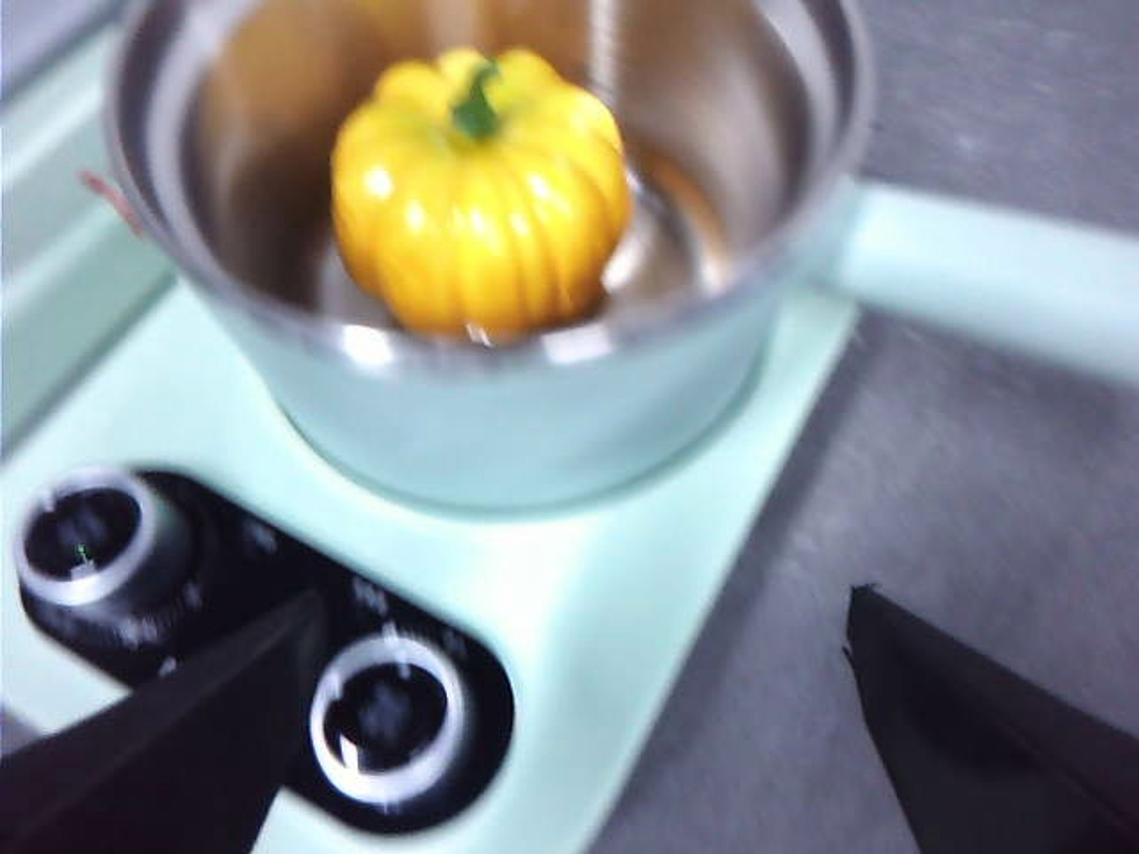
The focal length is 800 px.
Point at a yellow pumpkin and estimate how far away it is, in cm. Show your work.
Position in the image: (481, 187)
Opposite edges: (331, 193), (629, 193)
Span in pixels = 629 - 331 = 298 px
True span ≈ 7.8 cm
Distance from the camera = focal length * true span / span in pixels = 800 * 7.8 / 298 = 20.9 cm
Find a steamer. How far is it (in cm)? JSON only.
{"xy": [534, 418], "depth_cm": 15.9}
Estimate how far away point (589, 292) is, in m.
0.223
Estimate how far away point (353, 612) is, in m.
0.199
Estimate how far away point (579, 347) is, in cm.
13.9
